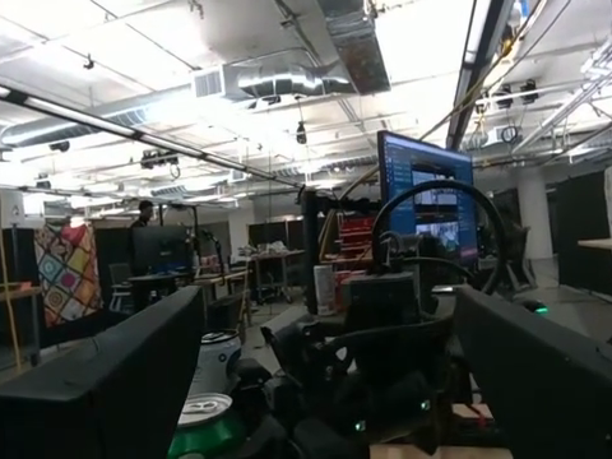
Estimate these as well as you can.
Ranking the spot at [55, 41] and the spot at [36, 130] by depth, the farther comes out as the spot at [36, 130].
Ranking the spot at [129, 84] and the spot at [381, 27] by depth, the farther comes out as the spot at [129, 84].
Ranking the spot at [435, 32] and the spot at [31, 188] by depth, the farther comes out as the spot at [31, 188].
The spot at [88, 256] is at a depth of 5.28 m.
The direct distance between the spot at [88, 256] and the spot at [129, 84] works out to 2.48 m.
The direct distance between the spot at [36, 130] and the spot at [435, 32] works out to 4.16 m.
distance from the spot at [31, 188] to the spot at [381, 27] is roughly 4.30 m
